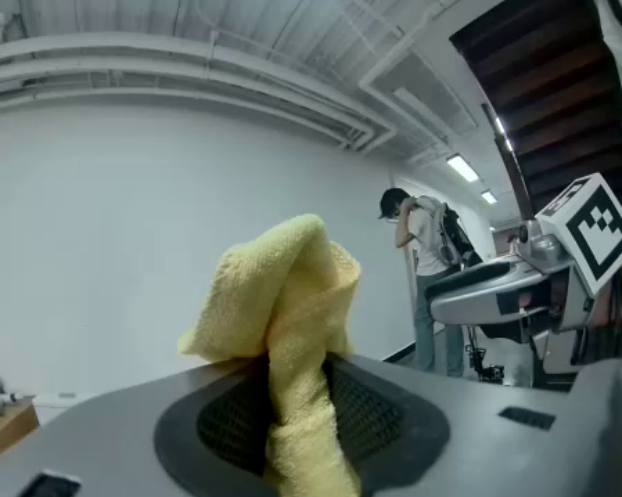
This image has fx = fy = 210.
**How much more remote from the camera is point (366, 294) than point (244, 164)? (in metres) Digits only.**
0.41

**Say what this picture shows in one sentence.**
A yellow cloth sticks up from a dark opening in a grey surface, with a person wearing a backpack standing behind near a white wall and a robotic device bearing a marker cube at the right.

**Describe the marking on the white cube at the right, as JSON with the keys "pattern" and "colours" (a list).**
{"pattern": "square fiducial marker", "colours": ["black", "white"]}

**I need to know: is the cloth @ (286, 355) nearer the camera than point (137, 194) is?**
yes

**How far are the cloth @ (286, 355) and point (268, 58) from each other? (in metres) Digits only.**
2.03

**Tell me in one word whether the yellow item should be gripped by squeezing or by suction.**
Squeezing

